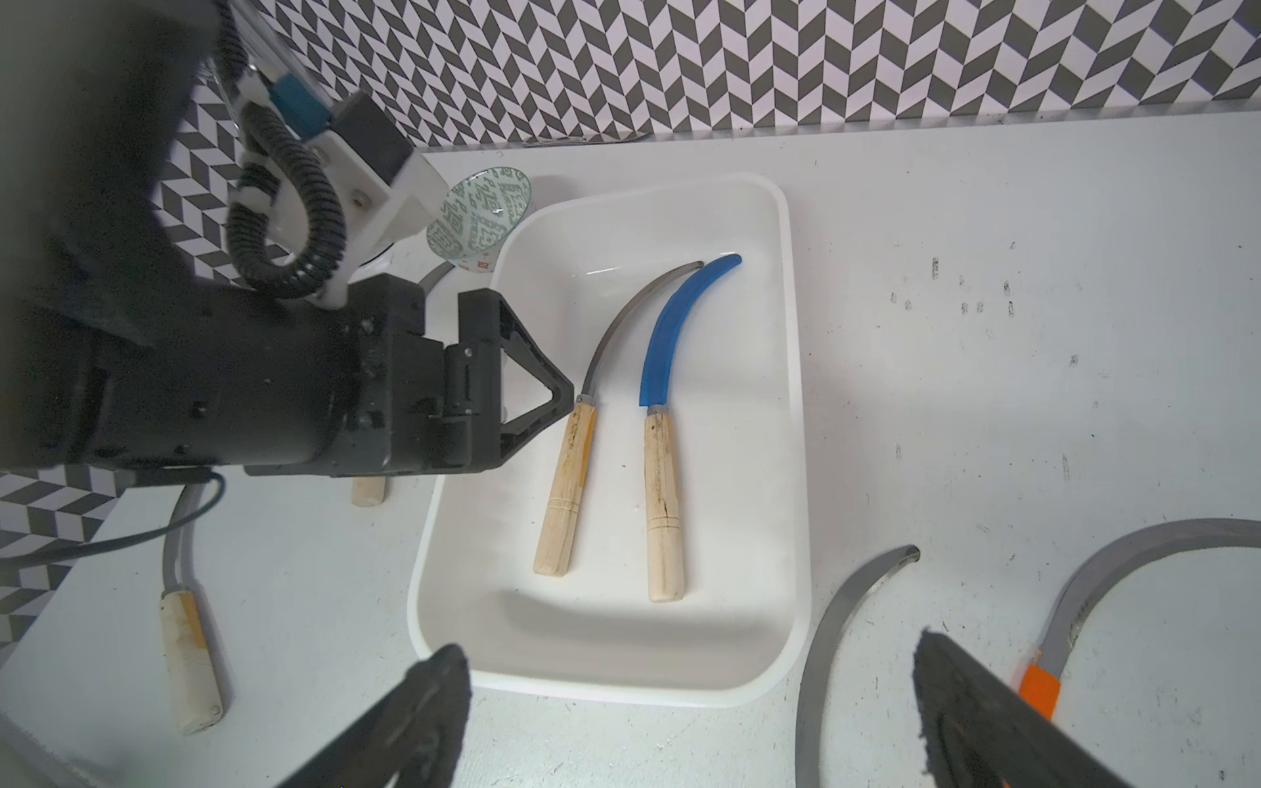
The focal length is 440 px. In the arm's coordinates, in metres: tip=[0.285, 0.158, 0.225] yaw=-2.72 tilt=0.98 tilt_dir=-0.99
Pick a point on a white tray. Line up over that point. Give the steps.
White tray: pixel (796, 408)
Spot straight below the gripper: (734, 664)
Gap right in the image ≈ 0.052 m
Gap up in the image ≈ 0.130 m
Image right, in the arm's axes = (cos(yaw), sin(yaw)) = (cos(-2.72), sin(-2.72)) = (-0.912, -0.409)
Image up, in the arm's axes = (-sin(yaw), cos(yaw)) = (0.409, -0.912)
Move = gap right * image right + gap up * image up = 0.052 * (-0.912, -0.409) + 0.130 * (0.409, -0.912) = (0.006, -0.140) m
Goal = tip + move = (0.285, 0.158) + (0.006, -0.140) = (0.291, 0.018) m
Length of the move = sqrt(0.006^2 + (-0.140)^2) = 0.140 m
Lined up before moving (within 0.02 m)? 0.140 >= 0.02, so no
